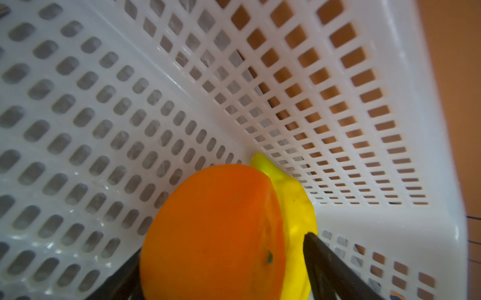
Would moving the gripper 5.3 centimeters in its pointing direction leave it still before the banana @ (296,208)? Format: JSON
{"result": false}

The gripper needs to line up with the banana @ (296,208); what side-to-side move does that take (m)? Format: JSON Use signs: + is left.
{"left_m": -0.050}

